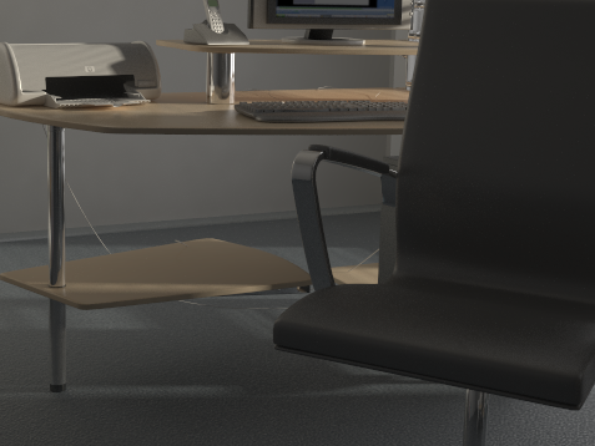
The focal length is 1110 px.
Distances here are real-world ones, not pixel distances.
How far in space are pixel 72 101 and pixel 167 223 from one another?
1985 mm

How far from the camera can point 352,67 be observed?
5.10 meters

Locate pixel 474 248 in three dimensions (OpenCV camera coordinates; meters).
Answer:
(0.34, 0.05, 2.12)

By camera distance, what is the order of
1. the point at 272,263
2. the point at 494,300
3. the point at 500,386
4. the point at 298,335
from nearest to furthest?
1. the point at 500,386
2. the point at 298,335
3. the point at 494,300
4. the point at 272,263

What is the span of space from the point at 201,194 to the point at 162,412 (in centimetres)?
219

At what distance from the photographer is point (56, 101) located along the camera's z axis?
2841mm

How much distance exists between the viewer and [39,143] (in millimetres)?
4471

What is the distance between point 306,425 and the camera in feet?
8.92

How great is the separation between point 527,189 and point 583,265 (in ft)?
0.56

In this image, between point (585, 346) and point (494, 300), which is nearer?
point (585, 346)

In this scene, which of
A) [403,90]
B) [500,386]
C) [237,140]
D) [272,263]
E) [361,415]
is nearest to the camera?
[500,386]

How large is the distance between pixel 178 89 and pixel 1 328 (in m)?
1.67

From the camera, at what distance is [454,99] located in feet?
6.95

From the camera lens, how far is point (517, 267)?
2.09m

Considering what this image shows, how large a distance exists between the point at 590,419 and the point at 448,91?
3.67 ft

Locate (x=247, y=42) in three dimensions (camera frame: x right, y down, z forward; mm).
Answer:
(-139, -503, 3063)

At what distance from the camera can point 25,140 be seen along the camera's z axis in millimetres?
4442

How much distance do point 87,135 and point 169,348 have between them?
1.59 metres

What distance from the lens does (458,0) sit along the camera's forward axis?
7.05 feet

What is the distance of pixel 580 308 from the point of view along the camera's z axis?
6.62 feet

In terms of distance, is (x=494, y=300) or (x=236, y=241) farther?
(x=236, y=241)

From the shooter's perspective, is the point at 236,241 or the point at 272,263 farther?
the point at 236,241

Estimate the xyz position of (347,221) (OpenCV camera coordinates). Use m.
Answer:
(0.23, -0.01, 5.06)
